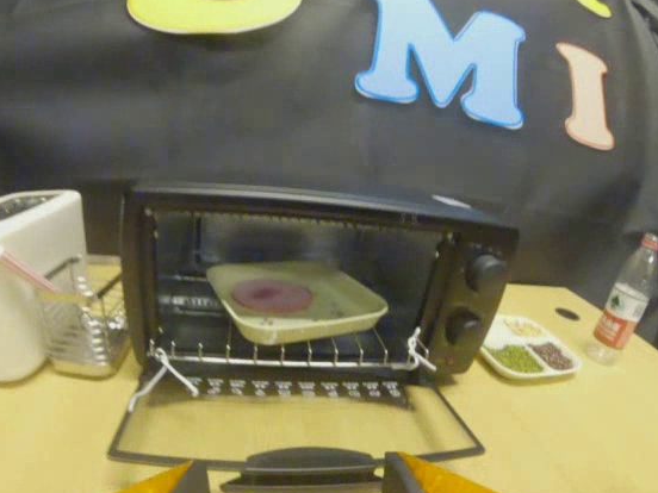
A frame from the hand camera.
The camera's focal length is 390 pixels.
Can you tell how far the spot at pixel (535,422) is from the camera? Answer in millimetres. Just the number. 332
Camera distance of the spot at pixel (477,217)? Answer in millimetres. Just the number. 344
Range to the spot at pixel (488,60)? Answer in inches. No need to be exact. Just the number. 25
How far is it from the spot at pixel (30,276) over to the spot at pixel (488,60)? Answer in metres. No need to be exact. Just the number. 0.84
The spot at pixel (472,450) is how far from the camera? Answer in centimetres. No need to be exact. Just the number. 28
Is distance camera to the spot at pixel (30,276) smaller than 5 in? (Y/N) N
